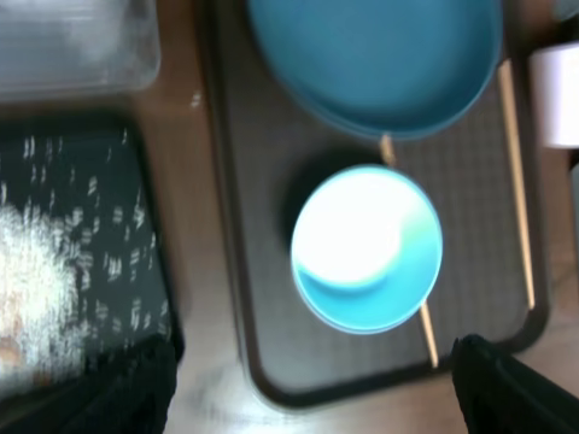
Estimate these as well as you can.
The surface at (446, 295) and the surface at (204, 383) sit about 0.224 m from each other.
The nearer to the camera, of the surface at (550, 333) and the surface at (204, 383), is the surface at (204, 383).
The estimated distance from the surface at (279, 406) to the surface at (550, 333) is 0.285 m.
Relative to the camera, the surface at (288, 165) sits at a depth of 0.324 m.
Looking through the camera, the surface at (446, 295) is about 0.354 m away.
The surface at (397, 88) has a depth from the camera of 0.335 m.
